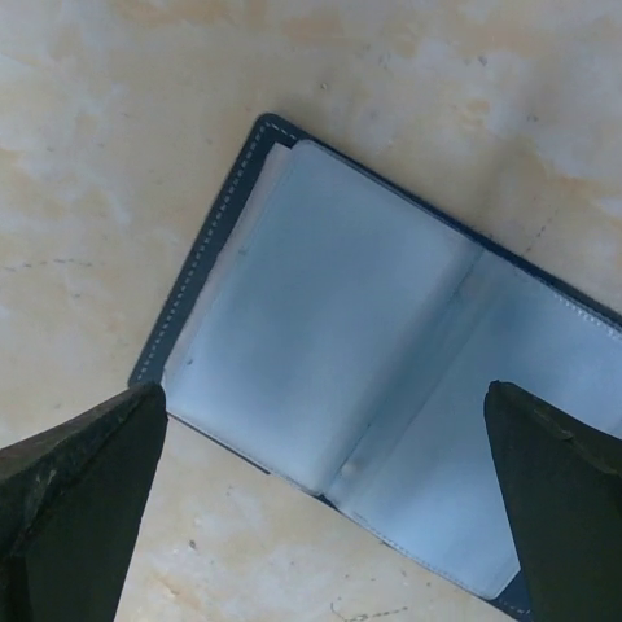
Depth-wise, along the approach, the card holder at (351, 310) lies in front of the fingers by 2.8 cm.
